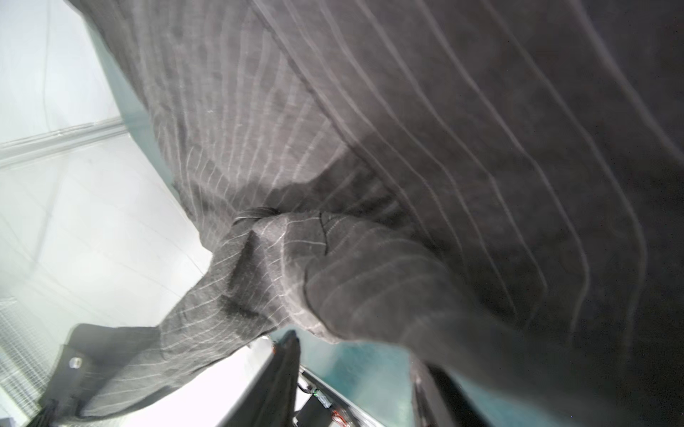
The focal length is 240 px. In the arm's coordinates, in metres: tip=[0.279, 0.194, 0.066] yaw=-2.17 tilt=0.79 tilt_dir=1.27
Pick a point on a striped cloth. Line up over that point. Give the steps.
Striped cloth: at (478, 129)
Where the gripper would land: (347, 339)
Offset right in the picture ≈ 0.011 m
Offset up in the picture ≈ 0.072 m
Picture right, in the arm's axes = (cos(yaw), sin(yaw)) = (cos(-2.17), sin(-2.17)) = (-0.564, -0.826)
Picture up, in the arm's axes = (-sin(yaw), cos(yaw)) = (0.826, -0.564)
Move = offset right × picture right + offset up × picture up = 0.011 × (-0.564, -0.826) + 0.072 × (0.826, -0.564) = (0.053, -0.050) m
Target = tip + move = (0.279, 0.194) + (0.053, -0.050) = (0.332, 0.144) m
Length of the move = √(0.053² + (-0.050)²) = 0.073 m
Lined up to begin with (within 0.02 m)? 0.073 ≥ 0.02, so no
